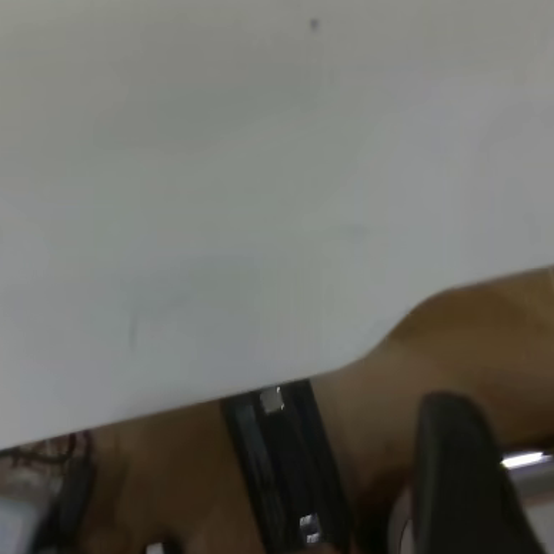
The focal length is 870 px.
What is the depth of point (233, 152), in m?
0.411
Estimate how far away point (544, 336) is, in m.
1.281
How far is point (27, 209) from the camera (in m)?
0.408
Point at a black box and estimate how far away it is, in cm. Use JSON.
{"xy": [286, 467], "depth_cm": 123.5}
